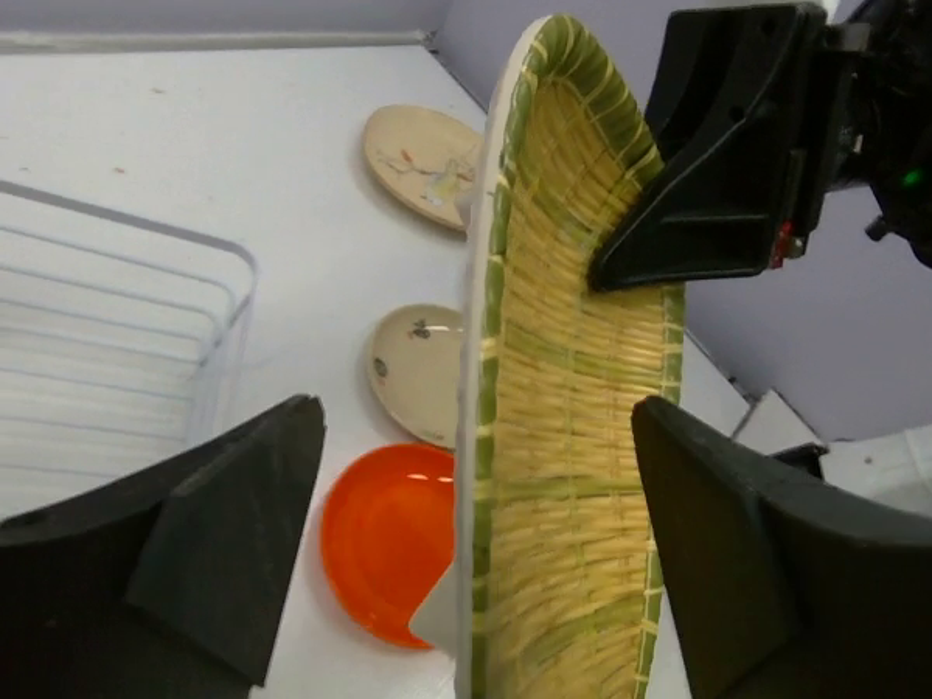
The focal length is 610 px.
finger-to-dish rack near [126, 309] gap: 40.7 cm.
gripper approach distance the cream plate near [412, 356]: 25.6 cm.
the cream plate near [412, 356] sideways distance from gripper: 7.5 cm left.
